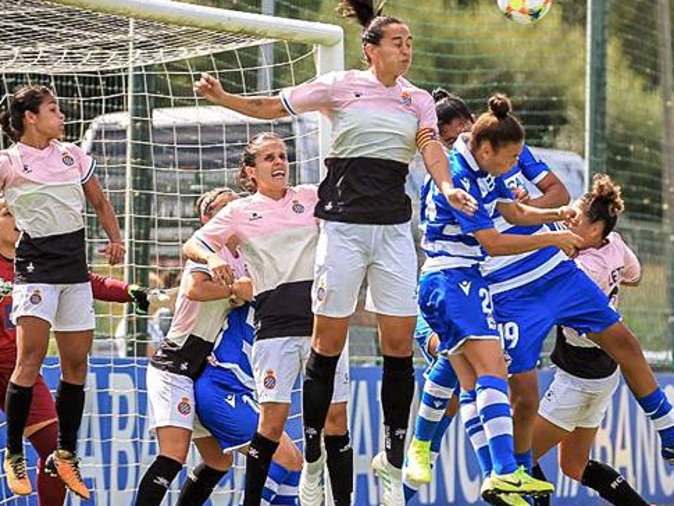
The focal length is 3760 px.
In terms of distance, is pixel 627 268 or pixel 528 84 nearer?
pixel 627 268

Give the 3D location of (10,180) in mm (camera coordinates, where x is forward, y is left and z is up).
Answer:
(19917, 1727, 386)

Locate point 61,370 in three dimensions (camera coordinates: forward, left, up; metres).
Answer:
(20.65, 1.51, -0.64)

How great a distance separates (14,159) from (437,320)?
2500mm

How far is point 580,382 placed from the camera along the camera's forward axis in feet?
72.5

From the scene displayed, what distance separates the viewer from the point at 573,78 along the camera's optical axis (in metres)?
35.9

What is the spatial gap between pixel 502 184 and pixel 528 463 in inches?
82.3

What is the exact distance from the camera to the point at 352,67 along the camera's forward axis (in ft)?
112

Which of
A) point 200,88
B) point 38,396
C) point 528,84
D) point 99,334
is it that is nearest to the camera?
point 200,88

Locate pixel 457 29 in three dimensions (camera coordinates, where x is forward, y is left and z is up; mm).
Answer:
(33367, -1072, 1978)

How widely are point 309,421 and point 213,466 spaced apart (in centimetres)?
164

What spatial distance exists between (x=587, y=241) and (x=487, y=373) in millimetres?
3193

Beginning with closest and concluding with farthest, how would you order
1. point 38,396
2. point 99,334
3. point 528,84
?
point 38,396 → point 99,334 → point 528,84

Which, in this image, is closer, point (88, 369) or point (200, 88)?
point (200, 88)

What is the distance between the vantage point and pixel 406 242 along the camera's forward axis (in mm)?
18811

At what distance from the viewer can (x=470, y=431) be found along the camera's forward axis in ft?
63.7

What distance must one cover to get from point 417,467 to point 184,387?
51.6 inches

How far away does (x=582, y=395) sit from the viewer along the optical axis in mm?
22133

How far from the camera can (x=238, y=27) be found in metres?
21.2

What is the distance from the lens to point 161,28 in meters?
22.1

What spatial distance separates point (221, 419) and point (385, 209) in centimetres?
201

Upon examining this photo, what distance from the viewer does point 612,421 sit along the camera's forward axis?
30988 mm

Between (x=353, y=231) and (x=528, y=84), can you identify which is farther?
(x=528, y=84)
